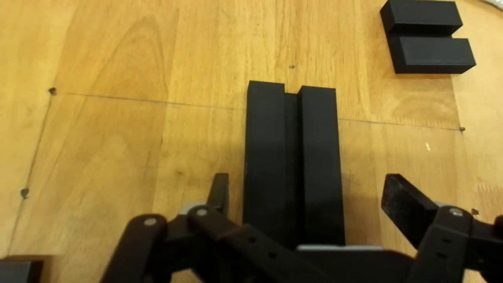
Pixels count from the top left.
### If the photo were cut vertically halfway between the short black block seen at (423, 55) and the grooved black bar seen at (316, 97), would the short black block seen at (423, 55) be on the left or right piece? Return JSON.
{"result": "right"}

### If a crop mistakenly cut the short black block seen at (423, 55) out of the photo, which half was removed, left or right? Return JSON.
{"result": "right"}

